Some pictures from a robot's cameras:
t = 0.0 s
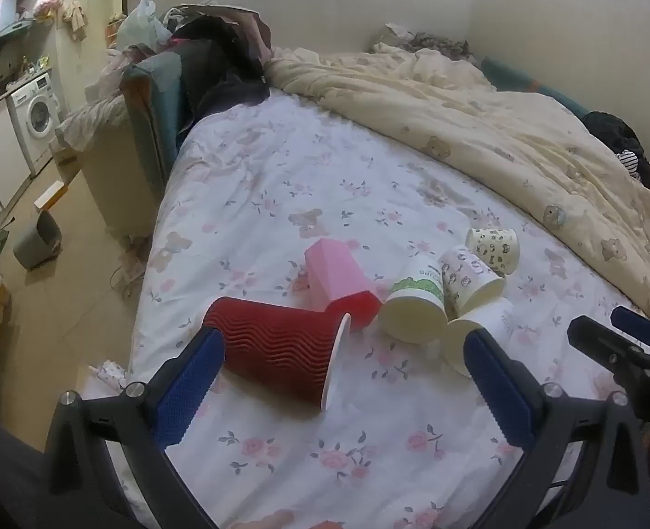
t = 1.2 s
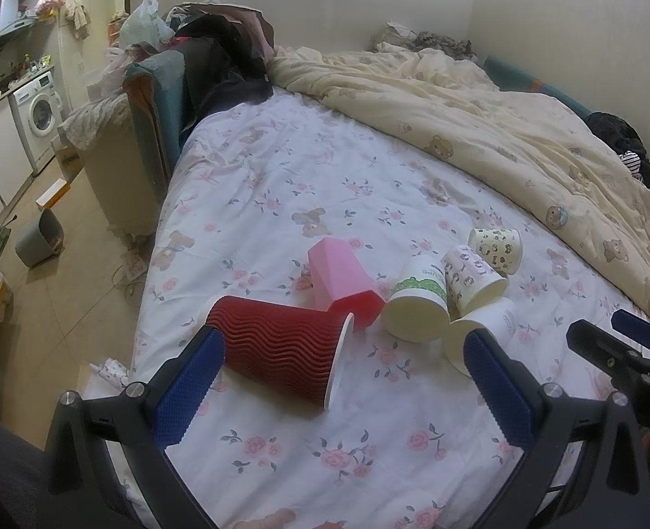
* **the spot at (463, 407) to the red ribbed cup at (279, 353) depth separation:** 33 millimetres
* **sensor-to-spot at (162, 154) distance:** 461 millimetres
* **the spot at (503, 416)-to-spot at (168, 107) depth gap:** 347 millimetres
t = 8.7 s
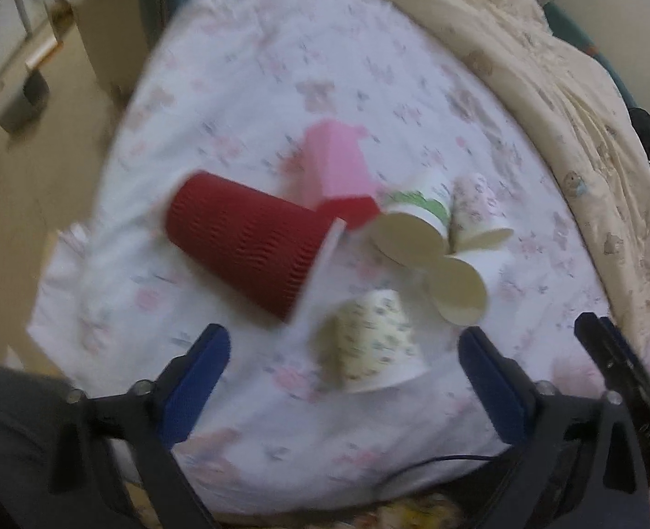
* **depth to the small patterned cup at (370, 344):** 197 millimetres
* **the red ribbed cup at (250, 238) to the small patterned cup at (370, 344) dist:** 110 millimetres
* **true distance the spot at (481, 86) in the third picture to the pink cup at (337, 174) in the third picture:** 416 millimetres
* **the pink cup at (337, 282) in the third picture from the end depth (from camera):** 270 millimetres
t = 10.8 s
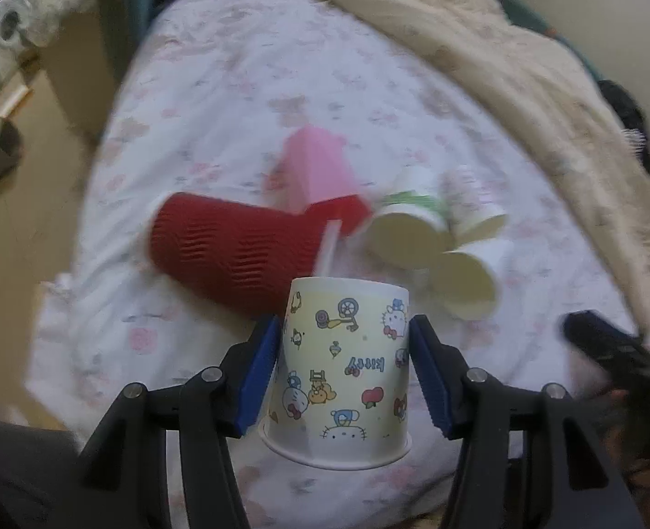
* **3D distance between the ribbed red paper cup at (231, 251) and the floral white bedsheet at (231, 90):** 242 millimetres
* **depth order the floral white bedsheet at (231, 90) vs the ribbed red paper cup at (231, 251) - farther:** The floral white bedsheet
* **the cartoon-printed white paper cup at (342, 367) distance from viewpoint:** 93 millimetres
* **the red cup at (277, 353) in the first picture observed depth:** 207 millimetres
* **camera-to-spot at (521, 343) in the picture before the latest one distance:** 280 millimetres
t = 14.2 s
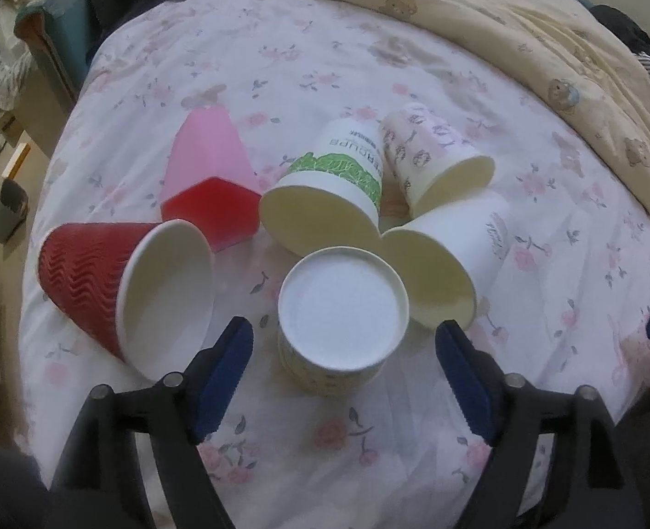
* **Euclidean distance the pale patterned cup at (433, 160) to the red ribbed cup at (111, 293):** 183 millimetres
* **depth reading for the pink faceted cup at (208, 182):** 136 millimetres
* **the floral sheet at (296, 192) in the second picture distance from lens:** 447 millimetres
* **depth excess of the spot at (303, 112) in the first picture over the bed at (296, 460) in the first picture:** 481 millimetres
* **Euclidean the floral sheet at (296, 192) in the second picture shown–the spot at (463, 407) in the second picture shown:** 385 millimetres
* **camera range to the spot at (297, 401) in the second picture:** 240 millimetres
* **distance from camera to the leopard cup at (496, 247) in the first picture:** 339 millimetres
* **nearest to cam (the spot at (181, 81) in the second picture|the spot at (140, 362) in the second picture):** The spot at (140, 362) in the second picture
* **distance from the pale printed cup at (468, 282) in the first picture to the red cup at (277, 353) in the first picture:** 216 millimetres
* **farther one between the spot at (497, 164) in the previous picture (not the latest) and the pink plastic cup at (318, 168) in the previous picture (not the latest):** The spot at (497, 164) in the previous picture (not the latest)
